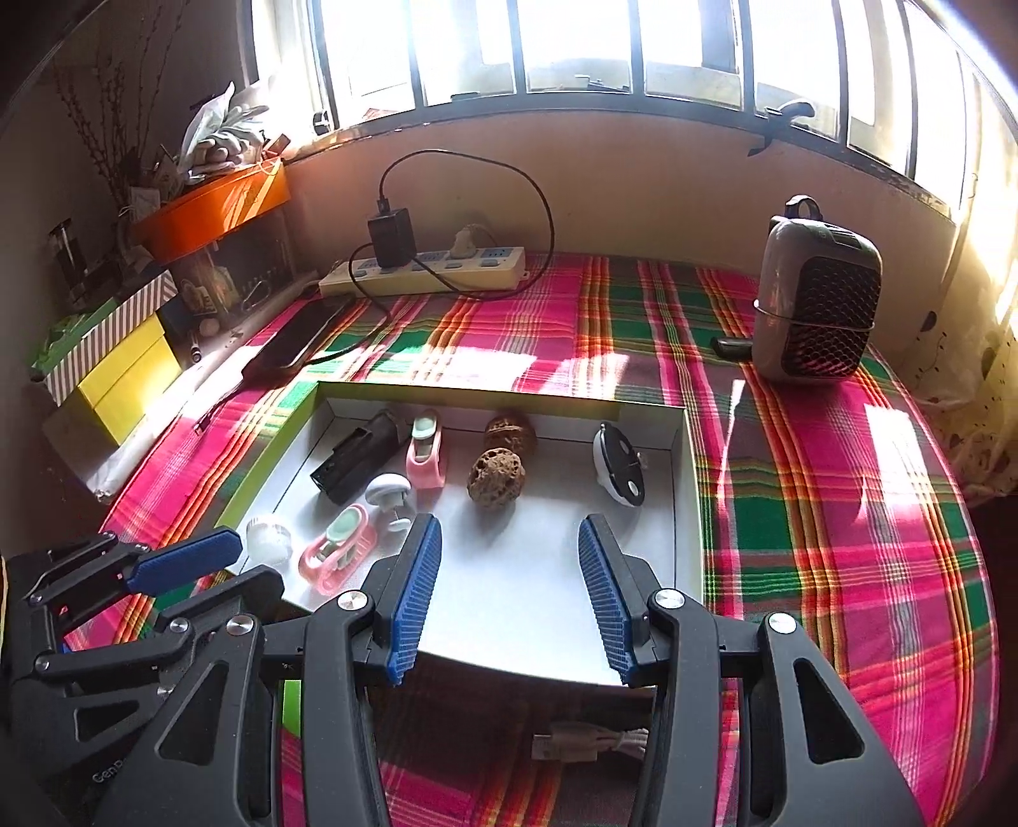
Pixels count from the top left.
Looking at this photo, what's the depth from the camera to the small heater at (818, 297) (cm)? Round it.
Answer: 20
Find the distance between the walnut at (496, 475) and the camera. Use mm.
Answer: 192
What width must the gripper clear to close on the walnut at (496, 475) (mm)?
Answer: 27
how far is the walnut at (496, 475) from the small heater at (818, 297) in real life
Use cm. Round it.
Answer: 25
